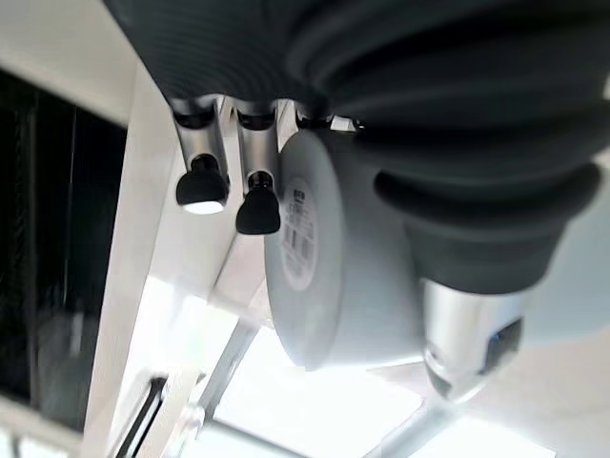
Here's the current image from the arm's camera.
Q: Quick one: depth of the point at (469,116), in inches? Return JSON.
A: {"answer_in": 1.8}
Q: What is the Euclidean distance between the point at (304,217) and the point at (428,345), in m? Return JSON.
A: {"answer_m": 0.056}
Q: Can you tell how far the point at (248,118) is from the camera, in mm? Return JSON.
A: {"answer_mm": 110}
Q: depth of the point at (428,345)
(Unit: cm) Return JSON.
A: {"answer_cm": 8.8}
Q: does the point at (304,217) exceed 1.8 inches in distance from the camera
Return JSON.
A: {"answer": true}
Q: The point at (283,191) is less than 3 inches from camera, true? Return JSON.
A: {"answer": false}
